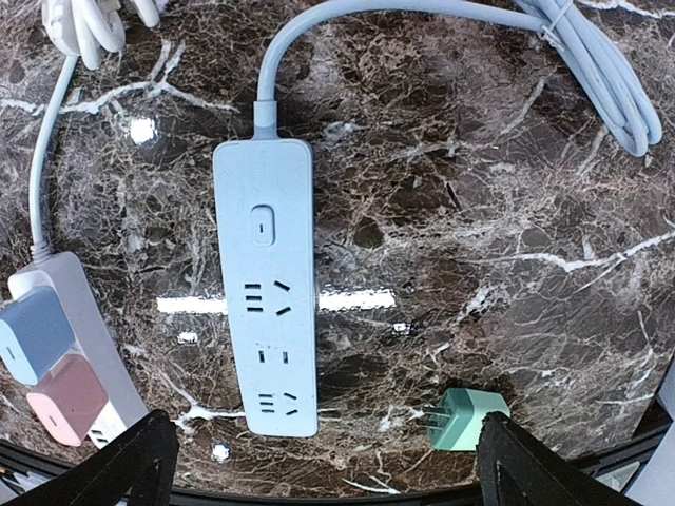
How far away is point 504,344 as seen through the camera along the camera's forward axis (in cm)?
21.1

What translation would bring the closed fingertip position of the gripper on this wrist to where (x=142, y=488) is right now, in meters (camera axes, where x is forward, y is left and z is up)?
(-0.018, 0.051, -0.012)

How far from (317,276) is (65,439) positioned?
188 millimetres

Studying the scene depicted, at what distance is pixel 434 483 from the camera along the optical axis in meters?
0.264

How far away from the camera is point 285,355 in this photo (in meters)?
0.182

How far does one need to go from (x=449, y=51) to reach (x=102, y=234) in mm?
219

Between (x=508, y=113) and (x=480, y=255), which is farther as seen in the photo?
(x=480, y=255)

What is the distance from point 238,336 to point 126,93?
145 millimetres

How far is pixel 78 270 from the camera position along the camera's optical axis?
0.636 ft

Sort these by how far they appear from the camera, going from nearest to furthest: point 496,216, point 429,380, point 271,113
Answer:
point 271,113, point 496,216, point 429,380

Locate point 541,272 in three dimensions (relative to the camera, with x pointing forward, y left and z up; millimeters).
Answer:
(193, -129, -11)

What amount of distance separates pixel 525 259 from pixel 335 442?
0.599 ft

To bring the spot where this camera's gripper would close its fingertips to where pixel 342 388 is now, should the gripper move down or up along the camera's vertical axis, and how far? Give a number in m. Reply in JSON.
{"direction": "down", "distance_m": 0.036}

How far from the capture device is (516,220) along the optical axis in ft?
0.598

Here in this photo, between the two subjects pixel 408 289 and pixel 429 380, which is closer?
pixel 408 289

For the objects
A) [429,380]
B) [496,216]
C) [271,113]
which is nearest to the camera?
[271,113]

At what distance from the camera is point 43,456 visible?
28.9 centimetres

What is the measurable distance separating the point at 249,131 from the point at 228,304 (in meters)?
0.086

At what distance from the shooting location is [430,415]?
0.225 meters

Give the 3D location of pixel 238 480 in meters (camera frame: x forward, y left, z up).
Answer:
(0.267, 0.078, -0.198)

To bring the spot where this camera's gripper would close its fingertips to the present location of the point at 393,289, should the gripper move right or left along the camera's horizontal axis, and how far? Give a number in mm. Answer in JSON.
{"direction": "right", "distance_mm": 36}

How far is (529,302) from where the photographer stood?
0.200 meters

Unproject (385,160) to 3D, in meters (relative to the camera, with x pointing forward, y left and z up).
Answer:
(0.173, -0.029, 0.046)

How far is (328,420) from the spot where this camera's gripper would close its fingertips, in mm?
155

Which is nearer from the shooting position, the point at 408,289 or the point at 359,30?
the point at 359,30

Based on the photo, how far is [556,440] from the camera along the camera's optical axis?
0.815 feet
